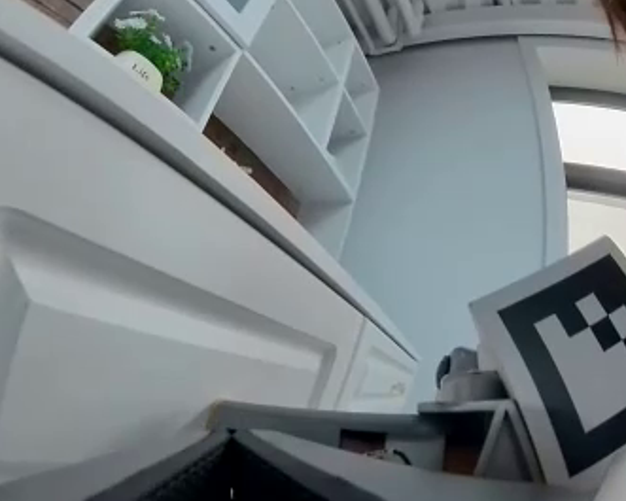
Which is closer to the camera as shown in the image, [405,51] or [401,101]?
[401,101]

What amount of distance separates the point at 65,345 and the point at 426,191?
150.3 centimetres

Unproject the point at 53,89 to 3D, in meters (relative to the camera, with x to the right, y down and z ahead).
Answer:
(-0.084, -0.061, 0.068)

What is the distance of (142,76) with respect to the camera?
0.435 meters

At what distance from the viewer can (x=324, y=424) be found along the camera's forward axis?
0.098 m

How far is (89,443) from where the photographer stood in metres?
0.083

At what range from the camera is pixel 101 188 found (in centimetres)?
8.7

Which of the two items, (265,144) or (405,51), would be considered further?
(405,51)

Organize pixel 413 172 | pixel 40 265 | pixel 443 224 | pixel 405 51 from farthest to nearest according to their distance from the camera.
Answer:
1. pixel 405 51
2. pixel 413 172
3. pixel 443 224
4. pixel 40 265

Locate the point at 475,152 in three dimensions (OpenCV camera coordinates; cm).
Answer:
(80.5, -48.4, 138.4)

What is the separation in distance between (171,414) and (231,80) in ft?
2.609

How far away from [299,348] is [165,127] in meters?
0.190

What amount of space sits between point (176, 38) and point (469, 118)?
4.831 ft

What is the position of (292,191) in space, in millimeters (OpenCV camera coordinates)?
(-83, -249, 1223)

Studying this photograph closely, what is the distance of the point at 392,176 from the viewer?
150.8cm

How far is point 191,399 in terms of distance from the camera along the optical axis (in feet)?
0.430

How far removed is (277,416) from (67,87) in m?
0.157

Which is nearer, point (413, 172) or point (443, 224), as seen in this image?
point (443, 224)

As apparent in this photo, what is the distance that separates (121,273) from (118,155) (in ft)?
0.156

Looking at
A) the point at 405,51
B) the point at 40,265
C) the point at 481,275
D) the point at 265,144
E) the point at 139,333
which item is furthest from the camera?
the point at 405,51

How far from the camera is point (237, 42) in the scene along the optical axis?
0.578m

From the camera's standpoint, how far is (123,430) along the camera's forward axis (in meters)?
0.098

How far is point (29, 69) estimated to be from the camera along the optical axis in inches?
2.39
